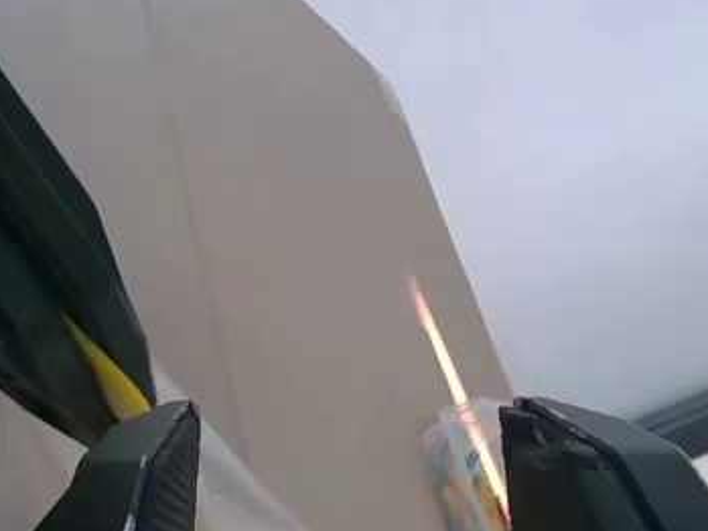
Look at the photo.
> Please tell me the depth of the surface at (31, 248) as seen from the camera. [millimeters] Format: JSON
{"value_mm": 126}
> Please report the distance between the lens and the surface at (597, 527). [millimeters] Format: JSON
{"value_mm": 72}
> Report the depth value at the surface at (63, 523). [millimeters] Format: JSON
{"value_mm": 67}
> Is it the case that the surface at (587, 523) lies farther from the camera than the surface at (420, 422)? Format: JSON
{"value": false}
